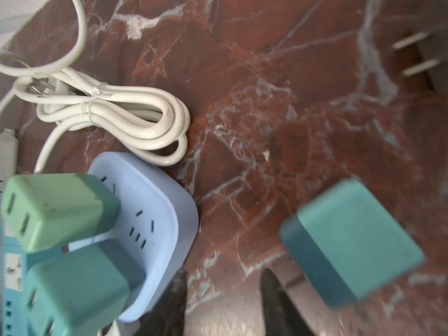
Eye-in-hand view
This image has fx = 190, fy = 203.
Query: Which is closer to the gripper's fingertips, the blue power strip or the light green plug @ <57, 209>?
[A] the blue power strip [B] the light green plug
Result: B
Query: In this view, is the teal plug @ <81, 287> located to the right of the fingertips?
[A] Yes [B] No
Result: B
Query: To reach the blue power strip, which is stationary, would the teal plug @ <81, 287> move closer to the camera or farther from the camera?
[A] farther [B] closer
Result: A
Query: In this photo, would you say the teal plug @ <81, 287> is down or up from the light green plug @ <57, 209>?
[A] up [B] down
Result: B
